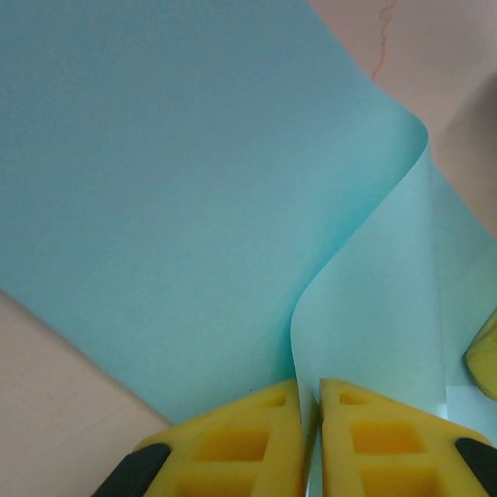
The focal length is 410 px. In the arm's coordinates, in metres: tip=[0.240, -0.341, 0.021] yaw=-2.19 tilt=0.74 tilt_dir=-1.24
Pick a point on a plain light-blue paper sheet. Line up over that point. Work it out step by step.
Plain light-blue paper sheet: pixel (196, 176)
Spot straight below the gripper: (301, 394)
Offset right in the picture: about -0.027 m
Offset up in the picture: about 0.051 m
Picture right, in the arm's axes = (cos(yaw), sin(yaw)) = (cos(-2.19), sin(-2.19)) = (-0.580, -0.814)
Picture up, in the arm's axes = (-sin(yaw), cos(yaw)) = (0.814, -0.580)
Move = offset right * picture right + offset up * picture up = -0.027 * (-0.580, -0.814) + 0.051 * (0.814, -0.580) = (0.057, -0.008) m
New position = tip + move = (0.240, -0.341) + (0.057, -0.008) = (0.297, -0.349) m
Distance to move = sqrt(0.057^2 + (-0.008)^2) = 0.058 m
Lined up already (within 0.02 m)? 0.058 >= 0.02, so no
